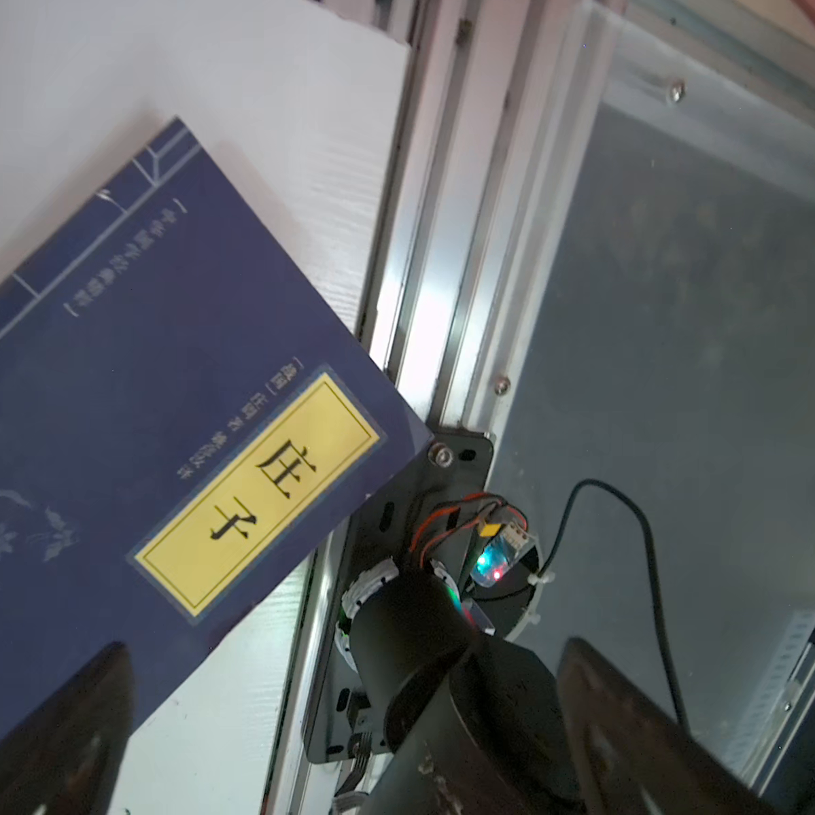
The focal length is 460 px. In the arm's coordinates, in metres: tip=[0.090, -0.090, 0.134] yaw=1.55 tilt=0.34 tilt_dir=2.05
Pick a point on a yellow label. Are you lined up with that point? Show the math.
Yellow label: pixel (320, 436)
Going straight down, the gripper lands at: (285, 477)
Gap right in the image ≈ 0.014 m
Gap up in the image ≈ 0.014 m
Image right, in the arm's axes = (cos(yaw), sin(yaw)) = (cos(1.55), sin(1.55)) = (0.021, 1.000)
Image up, in the arm's axes = (-sin(yaw), cos(yaw)) = (-1.000, 0.021)
Move = gap right · image right + gap up · image up = 0.014 · (0.021, 1.000) + 0.014 · (-1.000, 0.021) = (-0.014, 0.014) m
Target = tip + move = (0.090, -0.090) + (-0.014, 0.014) = (0.076, -0.076) m
Distance to move = √((-0.014)² + 0.014²) = 0.01980 m
Lined up (within 0.02 m)? 0.01980 < 0.02, so yes
